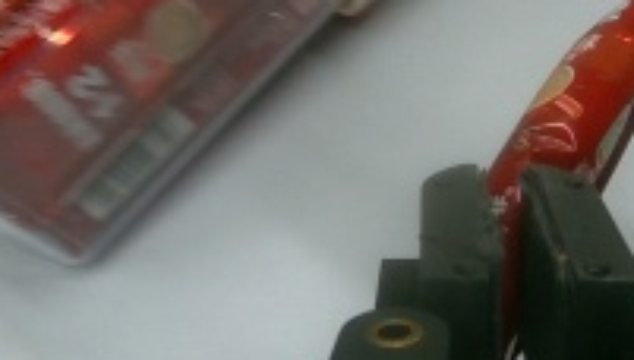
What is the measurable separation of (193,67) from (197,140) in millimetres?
24

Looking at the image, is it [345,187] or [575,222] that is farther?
[345,187]

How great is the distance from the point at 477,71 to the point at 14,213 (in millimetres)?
135

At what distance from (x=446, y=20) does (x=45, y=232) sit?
0.451 feet

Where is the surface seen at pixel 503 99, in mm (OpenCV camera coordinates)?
(58, -25, 207)

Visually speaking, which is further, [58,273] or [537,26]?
[537,26]

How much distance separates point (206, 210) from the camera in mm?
197

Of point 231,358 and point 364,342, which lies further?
point 231,358

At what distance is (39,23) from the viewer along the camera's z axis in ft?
0.523

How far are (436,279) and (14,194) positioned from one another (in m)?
0.112

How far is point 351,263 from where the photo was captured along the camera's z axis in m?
0.182

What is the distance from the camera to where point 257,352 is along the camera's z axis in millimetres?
171

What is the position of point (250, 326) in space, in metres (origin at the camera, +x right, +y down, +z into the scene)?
(-0.015, 0.036, 0.175)

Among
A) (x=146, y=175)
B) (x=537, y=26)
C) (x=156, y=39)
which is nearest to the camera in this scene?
(x=156, y=39)

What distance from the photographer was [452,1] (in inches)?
9.22

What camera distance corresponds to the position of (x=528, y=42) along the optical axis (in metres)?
0.220

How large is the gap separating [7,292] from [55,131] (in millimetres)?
57

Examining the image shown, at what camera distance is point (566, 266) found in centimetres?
7.6

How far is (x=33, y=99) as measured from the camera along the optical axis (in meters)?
0.149

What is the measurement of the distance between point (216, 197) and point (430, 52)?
0.083 m

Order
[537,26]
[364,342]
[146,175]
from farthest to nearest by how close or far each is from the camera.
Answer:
1. [537,26]
2. [146,175]
3. [364,342]

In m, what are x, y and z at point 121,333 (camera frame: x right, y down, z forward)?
(-0.047, 0.038, 0.179)

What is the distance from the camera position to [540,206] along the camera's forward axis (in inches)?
3.53
